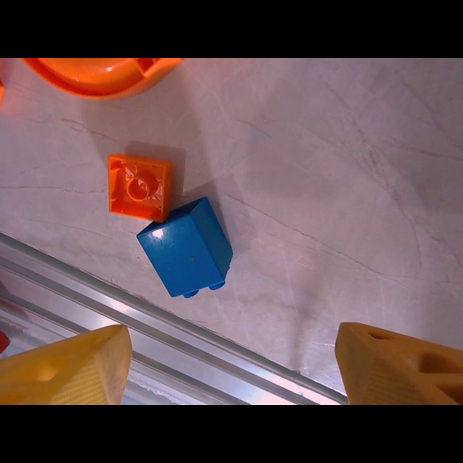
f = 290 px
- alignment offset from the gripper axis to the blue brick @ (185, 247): left 1 inch / up 0 inches
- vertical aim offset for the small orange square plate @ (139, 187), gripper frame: up 1 inch
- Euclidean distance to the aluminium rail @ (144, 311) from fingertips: 5 inches
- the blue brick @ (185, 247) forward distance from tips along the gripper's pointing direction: 2 inches
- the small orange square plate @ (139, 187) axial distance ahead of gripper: 3 inches
